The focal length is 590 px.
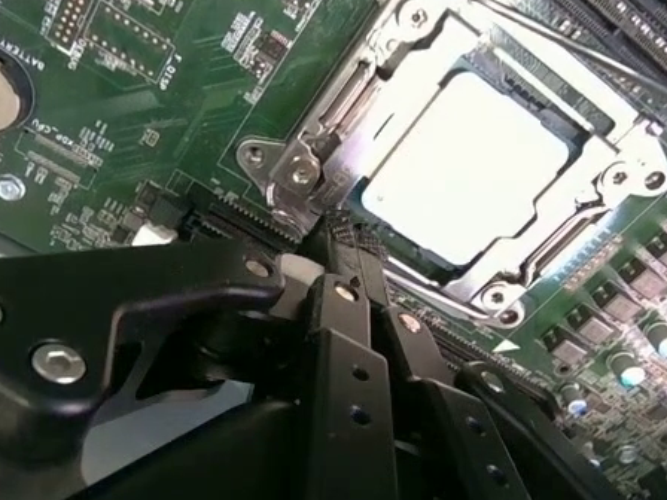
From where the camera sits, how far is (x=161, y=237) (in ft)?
0.497

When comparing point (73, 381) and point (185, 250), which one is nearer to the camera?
point (73, 381)

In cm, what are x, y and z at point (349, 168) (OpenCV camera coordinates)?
(0.4, -2.1, 15.5)

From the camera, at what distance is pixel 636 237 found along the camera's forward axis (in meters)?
0.176

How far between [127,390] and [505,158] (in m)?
0.109

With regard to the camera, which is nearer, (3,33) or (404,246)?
(3,33)

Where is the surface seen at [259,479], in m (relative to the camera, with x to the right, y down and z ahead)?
(-0.009, 0.028, 0.071)

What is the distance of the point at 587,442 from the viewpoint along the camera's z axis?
218 mm

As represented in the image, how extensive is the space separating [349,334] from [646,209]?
111mm

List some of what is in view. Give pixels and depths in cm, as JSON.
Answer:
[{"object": "cpu cover", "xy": [599, 206], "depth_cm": 16.5}]

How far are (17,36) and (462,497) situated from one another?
14.3 centimetres

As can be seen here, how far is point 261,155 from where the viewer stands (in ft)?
0.524

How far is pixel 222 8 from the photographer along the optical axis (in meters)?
0.141

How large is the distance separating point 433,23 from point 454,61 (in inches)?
0.41

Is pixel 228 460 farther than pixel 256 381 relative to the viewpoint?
No

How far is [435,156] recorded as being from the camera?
0.153 meters

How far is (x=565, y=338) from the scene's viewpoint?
0.186 meters

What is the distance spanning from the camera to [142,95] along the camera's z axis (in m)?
0.150
